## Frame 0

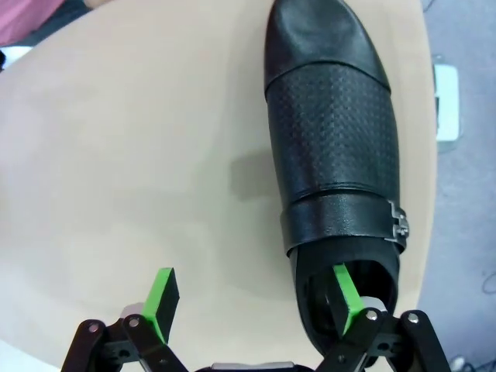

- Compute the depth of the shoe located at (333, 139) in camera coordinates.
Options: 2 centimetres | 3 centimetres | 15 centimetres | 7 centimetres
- 15 centimetres
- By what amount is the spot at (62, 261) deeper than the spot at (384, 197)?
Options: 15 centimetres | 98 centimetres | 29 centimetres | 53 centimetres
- 15 centimetres
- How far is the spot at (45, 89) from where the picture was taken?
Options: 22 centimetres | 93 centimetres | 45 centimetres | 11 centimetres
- 22 centimetres
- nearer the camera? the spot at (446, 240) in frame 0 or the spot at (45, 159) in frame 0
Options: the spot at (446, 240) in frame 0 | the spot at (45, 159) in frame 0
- the spot at (45, 159) in frame 0
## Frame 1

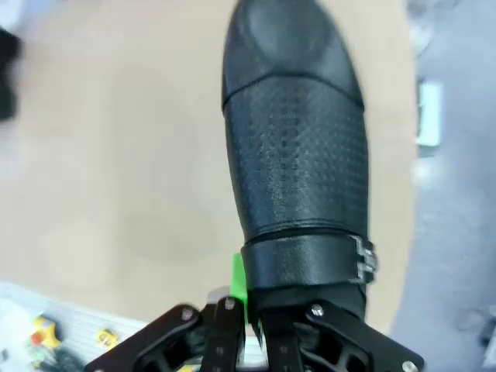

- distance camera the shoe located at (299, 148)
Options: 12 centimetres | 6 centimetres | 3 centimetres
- 12 centimetres
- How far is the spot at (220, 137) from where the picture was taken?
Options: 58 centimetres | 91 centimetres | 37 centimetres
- 37 centimetres
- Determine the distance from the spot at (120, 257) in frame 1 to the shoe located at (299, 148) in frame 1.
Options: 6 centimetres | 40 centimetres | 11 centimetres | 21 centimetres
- 40 centimetres
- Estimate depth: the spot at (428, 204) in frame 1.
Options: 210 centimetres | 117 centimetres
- 117 centimetres
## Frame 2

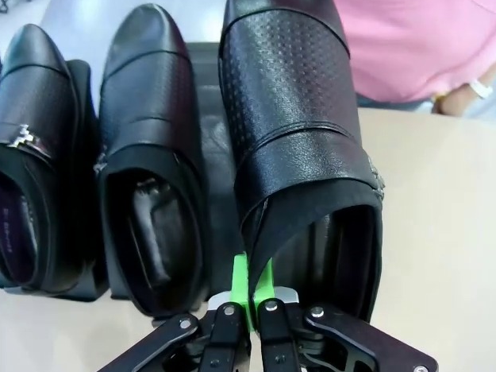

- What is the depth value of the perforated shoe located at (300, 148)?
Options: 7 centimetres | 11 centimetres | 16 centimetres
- 11 centimetres
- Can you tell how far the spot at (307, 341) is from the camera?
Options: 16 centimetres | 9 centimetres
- 9 centimetres
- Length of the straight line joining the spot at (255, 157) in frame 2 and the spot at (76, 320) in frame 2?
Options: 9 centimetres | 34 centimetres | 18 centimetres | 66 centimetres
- 34 centimetres
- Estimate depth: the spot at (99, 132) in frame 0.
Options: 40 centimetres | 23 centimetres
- 23 centimetres
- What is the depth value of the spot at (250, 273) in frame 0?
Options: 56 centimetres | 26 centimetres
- 26 centimetres
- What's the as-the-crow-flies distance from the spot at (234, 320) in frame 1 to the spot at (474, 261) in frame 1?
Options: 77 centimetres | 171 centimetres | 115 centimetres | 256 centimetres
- 171 centimetres
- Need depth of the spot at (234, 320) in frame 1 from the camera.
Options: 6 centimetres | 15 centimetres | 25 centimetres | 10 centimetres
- 10 centimetres
